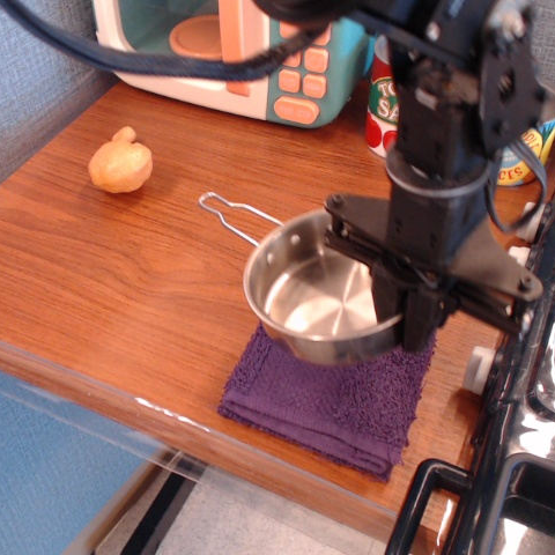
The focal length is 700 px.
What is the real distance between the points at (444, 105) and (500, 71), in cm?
2.3
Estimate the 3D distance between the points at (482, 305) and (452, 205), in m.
0.057
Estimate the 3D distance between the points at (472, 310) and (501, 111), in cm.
10.1
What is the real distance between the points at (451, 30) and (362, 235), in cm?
14.9
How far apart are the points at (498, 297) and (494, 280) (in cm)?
2.0
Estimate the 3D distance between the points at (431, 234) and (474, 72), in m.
0.082
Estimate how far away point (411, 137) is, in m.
0.265
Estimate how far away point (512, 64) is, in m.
0.229
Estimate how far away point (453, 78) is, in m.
0.253
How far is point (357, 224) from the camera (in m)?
0.320
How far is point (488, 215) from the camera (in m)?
0.316
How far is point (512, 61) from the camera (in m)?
0.228
